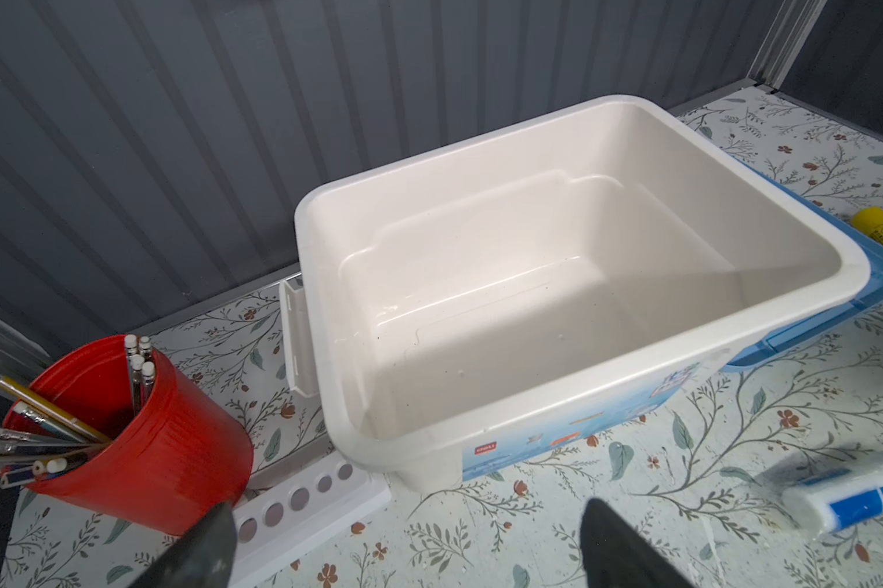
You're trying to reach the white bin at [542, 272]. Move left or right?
Should be right.
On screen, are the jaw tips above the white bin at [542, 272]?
No.
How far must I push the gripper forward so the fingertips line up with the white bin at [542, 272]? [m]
About 0.363 meters.
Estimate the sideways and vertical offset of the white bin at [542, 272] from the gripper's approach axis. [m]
You'd move 0.167 meters right and 0.092 meters down.
